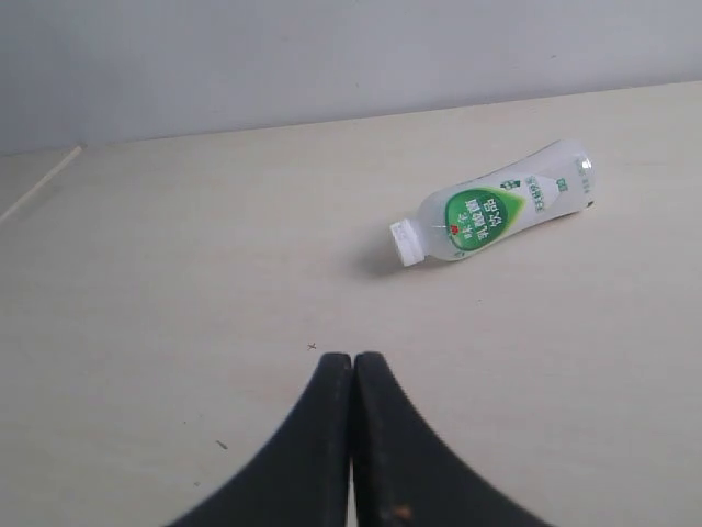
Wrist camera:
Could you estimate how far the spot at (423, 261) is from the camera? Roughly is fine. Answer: It's roughly 0.51 metres from the lens.
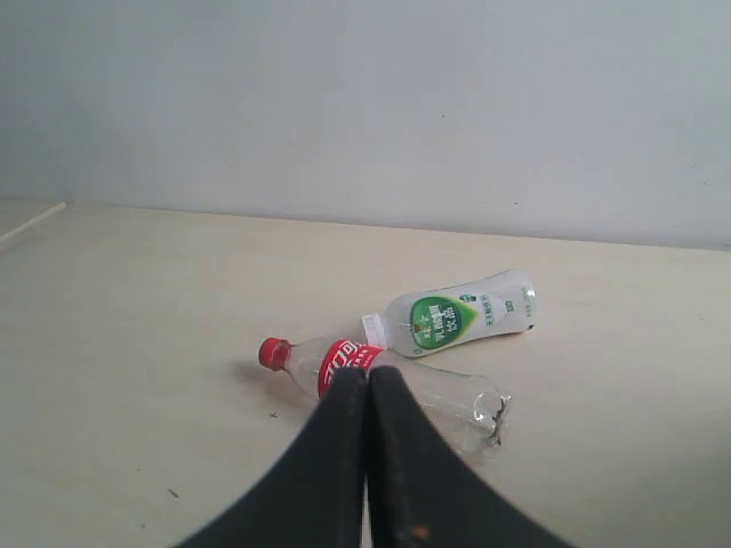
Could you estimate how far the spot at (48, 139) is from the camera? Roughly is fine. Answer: It's roughly 1.02 metres from the lens.
